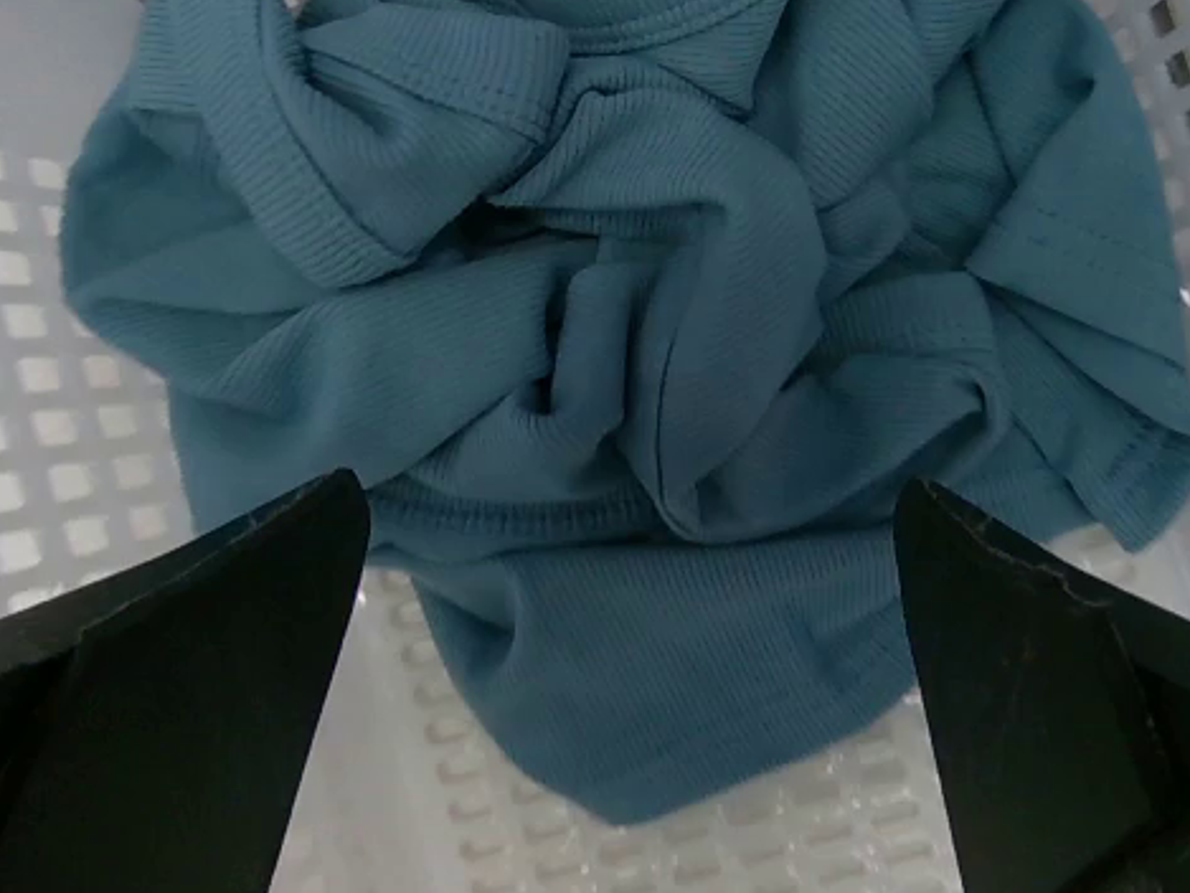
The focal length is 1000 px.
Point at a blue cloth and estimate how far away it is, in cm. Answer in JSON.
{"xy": [681, 189], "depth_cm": 16.8}
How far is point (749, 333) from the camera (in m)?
0.173
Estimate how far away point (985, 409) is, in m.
0.196
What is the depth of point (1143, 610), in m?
0.094
